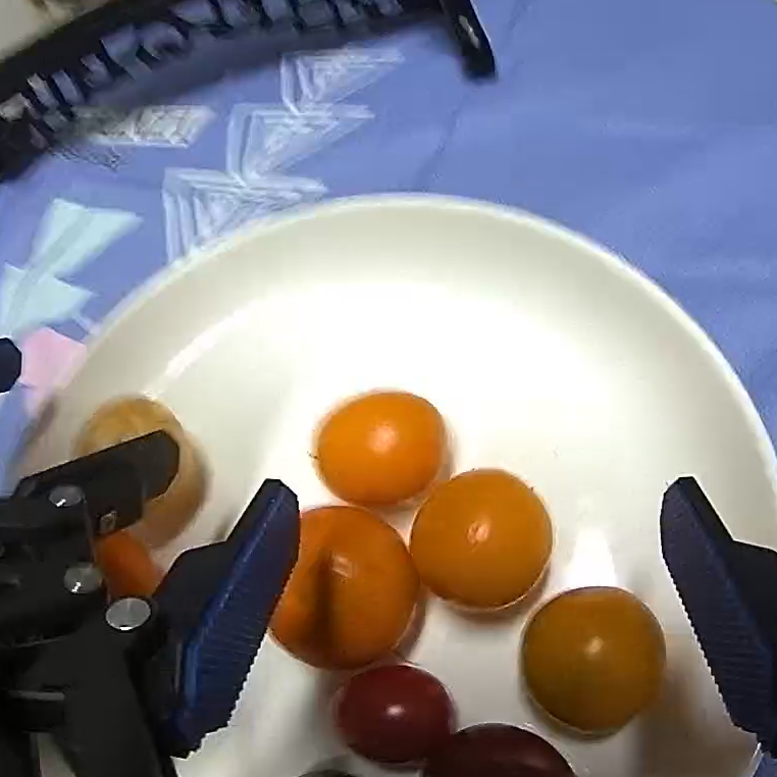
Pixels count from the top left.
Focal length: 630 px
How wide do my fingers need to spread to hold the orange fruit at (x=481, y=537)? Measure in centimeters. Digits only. 3.7
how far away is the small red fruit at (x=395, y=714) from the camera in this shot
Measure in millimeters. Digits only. 130
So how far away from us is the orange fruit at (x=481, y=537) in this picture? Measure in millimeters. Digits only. 147
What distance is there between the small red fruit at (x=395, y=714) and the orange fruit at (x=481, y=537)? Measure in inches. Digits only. 2.0
